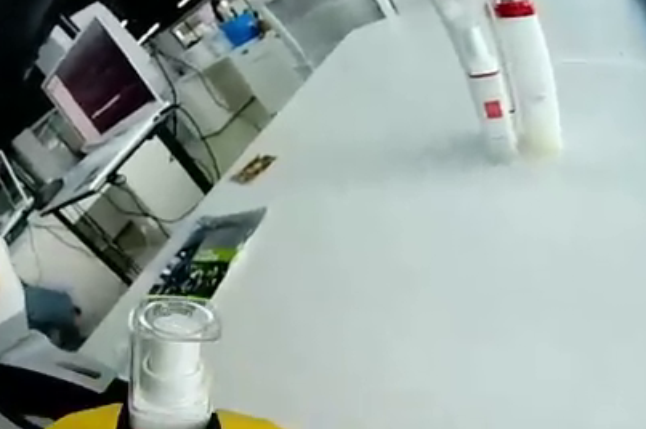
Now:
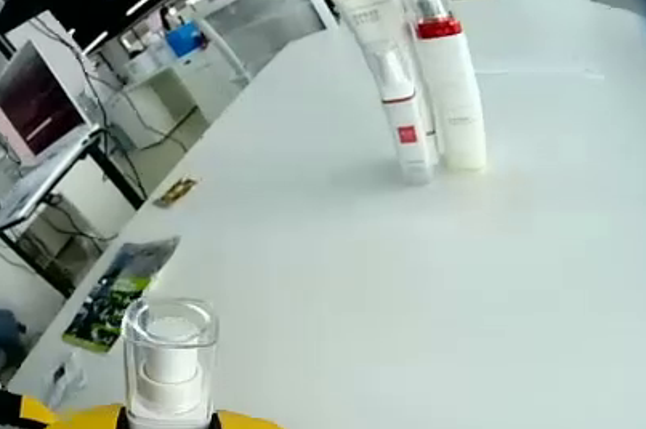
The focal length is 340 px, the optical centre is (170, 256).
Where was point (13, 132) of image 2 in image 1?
[78, 110]
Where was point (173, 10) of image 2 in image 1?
[225, 2]
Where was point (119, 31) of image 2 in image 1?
[171, 23]
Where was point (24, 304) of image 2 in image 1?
[81, 287]
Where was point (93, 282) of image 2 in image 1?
[169, 256]
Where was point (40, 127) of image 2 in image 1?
[108, 104]
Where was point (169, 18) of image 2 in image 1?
[221, 10]
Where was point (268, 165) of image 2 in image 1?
[350, 142]
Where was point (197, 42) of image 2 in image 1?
[254, 32]
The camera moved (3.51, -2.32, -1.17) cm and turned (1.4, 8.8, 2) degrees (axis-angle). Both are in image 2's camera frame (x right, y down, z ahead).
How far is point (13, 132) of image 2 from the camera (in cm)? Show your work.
Match in image 1: (78, 110)
Lens distortion: too large to triangulate
Depth ≈ 75.6 cm
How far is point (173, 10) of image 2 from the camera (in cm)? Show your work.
Match in image 1: (225, 2)
Lens distortion: too large to triangulate
Depth ≈ 436.4 cm
